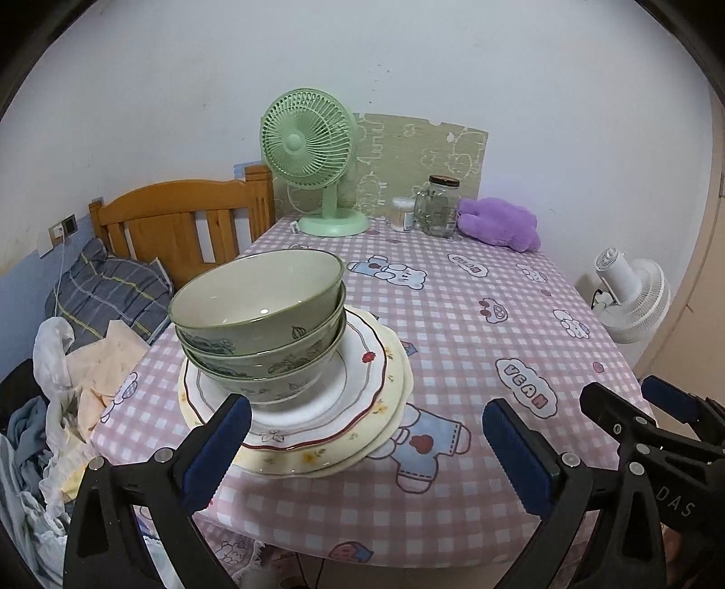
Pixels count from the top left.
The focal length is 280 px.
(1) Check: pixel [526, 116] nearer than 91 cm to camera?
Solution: Yes.
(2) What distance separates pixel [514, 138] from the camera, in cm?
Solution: 53.0 cm.
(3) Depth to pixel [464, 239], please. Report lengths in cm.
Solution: 62.6 cm.
